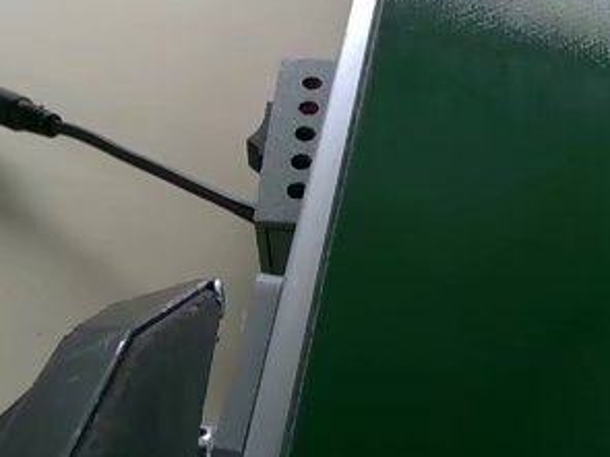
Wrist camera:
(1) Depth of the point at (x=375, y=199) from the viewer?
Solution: The camera is 13.6 cm from the point at (x=375, y=199).
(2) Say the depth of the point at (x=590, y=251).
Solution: Its depth is about 12.8 cm.
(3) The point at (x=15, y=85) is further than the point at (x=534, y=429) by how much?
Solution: The point at (x=15, y=85) sits 14.0 cm further back.
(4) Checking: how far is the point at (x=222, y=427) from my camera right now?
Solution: It's 12.0 cm away.
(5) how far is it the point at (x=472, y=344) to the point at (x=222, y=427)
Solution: My estimate is 3.9 cm.
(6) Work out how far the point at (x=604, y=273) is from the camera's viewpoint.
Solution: Roughly 12.6 cm.
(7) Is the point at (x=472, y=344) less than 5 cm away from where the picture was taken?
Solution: no
